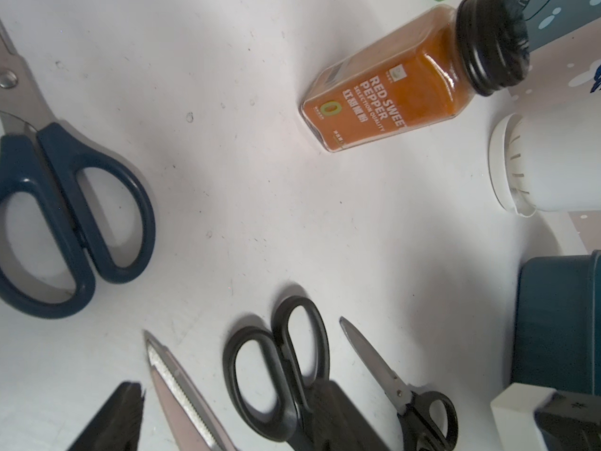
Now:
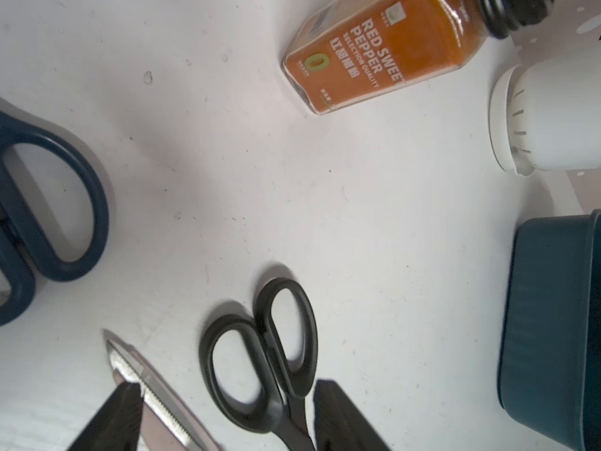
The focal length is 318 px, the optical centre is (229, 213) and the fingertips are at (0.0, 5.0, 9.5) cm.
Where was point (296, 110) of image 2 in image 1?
[311, 147]
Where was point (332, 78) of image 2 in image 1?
[344, 122]
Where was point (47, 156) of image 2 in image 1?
[109, 179]
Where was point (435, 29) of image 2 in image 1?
[431, 87]
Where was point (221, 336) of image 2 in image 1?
[243, 345]
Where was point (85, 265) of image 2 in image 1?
[134, 271]
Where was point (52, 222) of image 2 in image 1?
[108, 233]
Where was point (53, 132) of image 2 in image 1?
[117, 160]
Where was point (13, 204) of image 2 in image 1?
[84, 217]
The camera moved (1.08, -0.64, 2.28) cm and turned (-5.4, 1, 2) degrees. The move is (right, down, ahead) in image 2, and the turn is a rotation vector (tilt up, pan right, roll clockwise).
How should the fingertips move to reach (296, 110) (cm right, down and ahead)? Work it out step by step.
Same point in image 1: (311, 147)
Lens distortion: small
With the camera's turn undone = (311, 147) rotated by (5.4, -1, -2) degrees = (304, 113)
Shift in x = 304 - 296 = 8 px, too small to triangulate
Estimated depth ≈ 19.4 cm
Right of the camera ≈ 4.1 cm
Down from the camera ≈ -5.9 cm
From the fingertips = (right, down, depth) - fingertips = (4.1, -5.9, 19.4) - (0.0, 5.0, 9.5) = (4.1, -10.9, 9.9) cm
Would closing now pinch that exact spot? no
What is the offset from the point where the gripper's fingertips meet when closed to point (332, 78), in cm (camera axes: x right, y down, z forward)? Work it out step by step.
Same point in image 1: (344, 122)
Lens distortion: small
With the camera's turn undone = (344, 122) rotated by (5.4, -1, -2) degrees = (338, 85)
Shift in y = 85 - 78 = 7 px, too small to triangulate
Estimated depth ≈ 17.0 cm
Right of the camera ≈ 5.5 cm
Down from the camera ≈ -6.8 cm
From the fingertips = (right, down, depth) - fingertips = (5.5, -6.8, 17.0) - (0.0, 5.0, 9.5) = (5.5, -11.8, 7.5) cm
Would closing now pinch that exact spot? no
